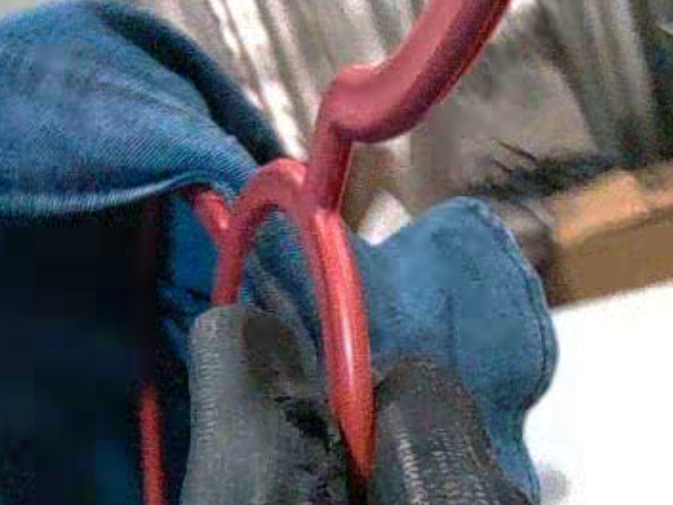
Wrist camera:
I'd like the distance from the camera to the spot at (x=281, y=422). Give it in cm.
Roughly 7 cm.
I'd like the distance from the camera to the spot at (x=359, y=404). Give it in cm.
Roughly 8 cm.
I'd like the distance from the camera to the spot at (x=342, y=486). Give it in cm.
Roughly 7 cm.
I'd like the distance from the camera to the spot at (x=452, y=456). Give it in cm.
Roughly 7 cm.
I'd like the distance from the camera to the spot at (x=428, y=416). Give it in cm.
Roughly 7 cm.
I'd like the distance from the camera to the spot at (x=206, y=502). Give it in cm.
Roughly 6 cm.
